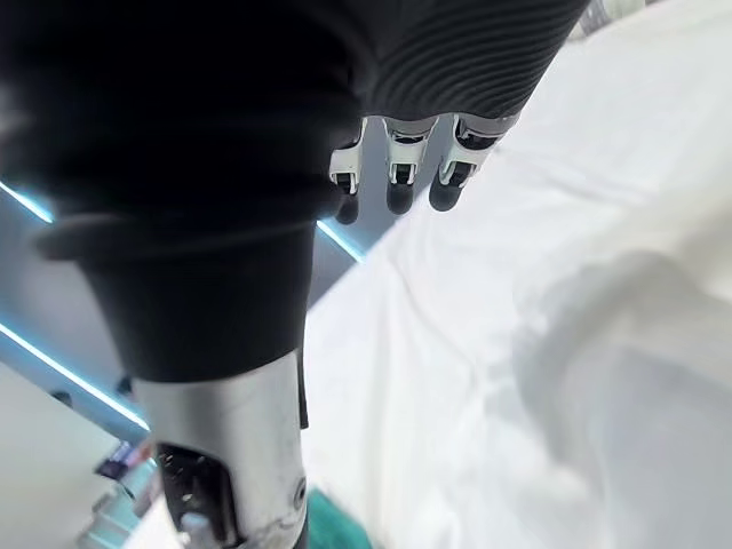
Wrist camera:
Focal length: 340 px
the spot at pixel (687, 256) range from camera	19.6 centimetres
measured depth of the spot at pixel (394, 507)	27.5 centimetres
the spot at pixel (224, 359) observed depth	4.8 centimetres
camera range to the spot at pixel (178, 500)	5.3 centimetres
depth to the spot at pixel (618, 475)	15.4 centimetres
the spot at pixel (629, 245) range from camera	24.5 centimetres
